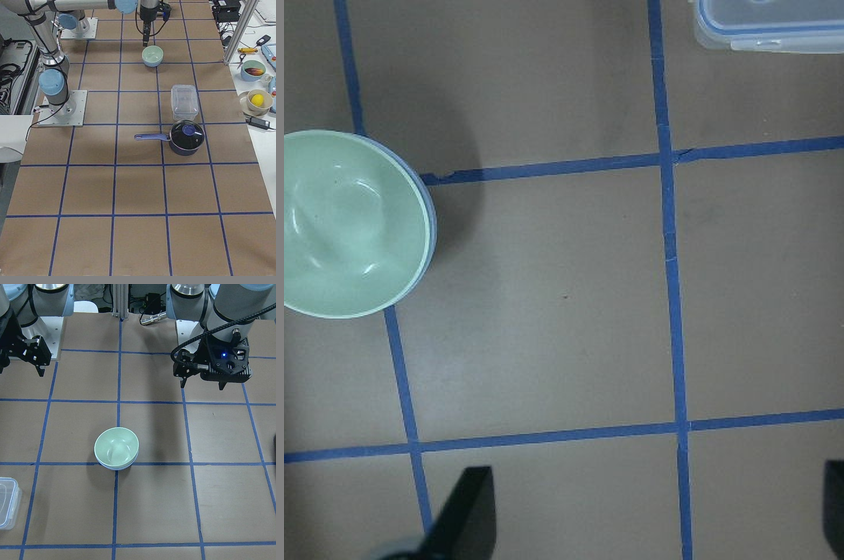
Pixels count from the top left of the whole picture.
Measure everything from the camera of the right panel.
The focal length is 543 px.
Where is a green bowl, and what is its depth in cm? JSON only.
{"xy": [327, 223], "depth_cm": 44.0}
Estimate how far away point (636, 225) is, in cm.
45.5
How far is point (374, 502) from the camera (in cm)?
51.0
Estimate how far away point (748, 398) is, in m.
0.487
